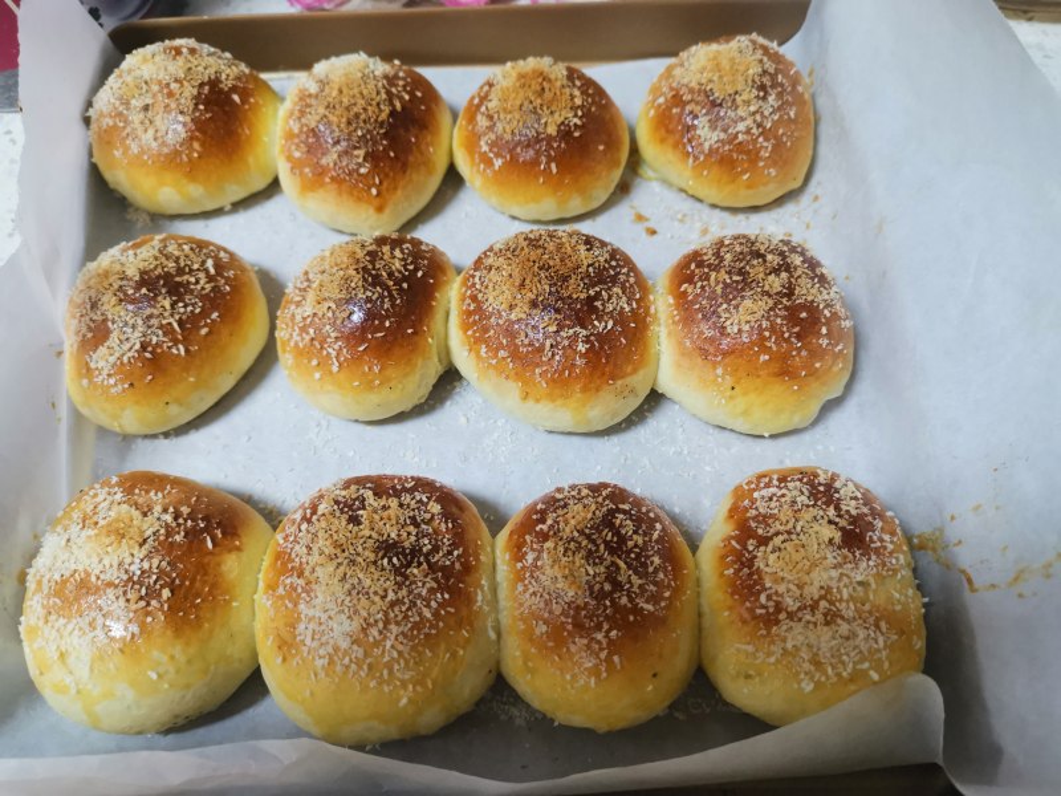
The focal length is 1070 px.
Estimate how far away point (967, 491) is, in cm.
35.9
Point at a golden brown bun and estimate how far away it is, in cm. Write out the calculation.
Position in the image: (377, 610)
Opposite edges: (345, 743), (409, 478)
Apparent size = sqrt((409 - 345)**2 + (743 - 478)**2) = 273 px
True size ~ 8.6 cm
Depth = focal length * true size / apparent size = 1070 * 8.6 / 273 = 33.7 cm
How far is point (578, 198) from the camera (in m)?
0.435
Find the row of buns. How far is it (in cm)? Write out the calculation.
Position in the image: (464, 600)
Opposite edges: (27, 606), (915, 600)
Apparent size = sqrt((915 - 27)**2 + (606 - 600)**2) = 888 px
True size ~ 28.1 cm
Depth = focal length * true size / apparent size = 1070 * 28.1 / 888 = 33.9 cm
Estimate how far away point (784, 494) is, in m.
0.359
